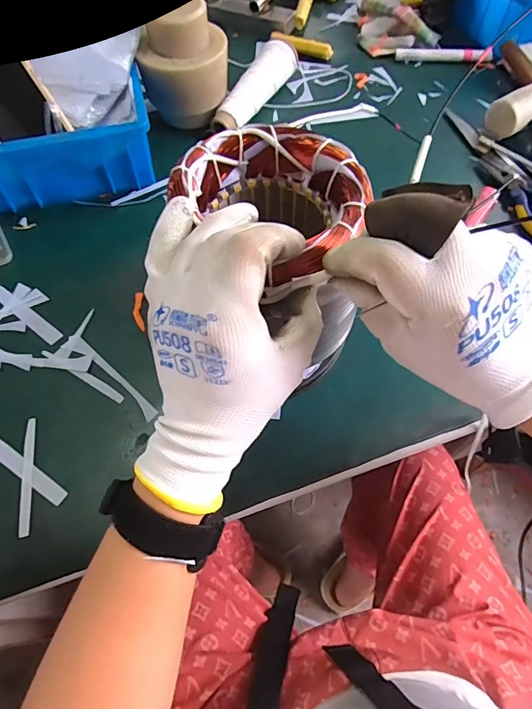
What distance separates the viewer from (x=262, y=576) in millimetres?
873

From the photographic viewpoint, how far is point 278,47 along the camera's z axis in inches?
23.60

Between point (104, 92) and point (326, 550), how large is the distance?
3.346 ft

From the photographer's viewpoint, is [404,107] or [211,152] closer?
[211,152]

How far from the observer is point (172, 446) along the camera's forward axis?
0.768 ft

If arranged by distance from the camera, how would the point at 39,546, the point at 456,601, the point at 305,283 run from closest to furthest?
the point at 305,283, the point at 39,546, the point at 456,601

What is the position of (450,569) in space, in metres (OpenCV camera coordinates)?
(0.221, 0.257, 0.521)

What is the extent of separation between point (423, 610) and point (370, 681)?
16.9 cm

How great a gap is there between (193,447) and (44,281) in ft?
1.082

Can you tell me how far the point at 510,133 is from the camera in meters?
0.555

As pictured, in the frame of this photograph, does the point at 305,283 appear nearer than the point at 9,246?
Yes

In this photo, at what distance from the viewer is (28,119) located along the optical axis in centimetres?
48.6

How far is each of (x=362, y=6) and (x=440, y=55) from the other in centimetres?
18.4

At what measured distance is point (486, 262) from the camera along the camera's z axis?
7.91 inches

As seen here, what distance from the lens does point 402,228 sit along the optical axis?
20.4 centimetres

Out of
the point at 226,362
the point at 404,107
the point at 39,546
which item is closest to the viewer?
the point at 226,362

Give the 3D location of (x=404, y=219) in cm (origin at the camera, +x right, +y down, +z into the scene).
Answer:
(6.4, -6.2, 20.1)

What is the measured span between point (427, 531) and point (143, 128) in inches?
23.13

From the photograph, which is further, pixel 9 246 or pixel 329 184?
pixel 9 246

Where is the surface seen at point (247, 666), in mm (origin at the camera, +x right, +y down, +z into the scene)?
(-19, 328, 458)

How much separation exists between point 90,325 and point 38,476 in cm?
14.8

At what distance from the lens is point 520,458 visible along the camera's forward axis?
29.2 cm

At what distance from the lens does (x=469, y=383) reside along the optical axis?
0.225 m
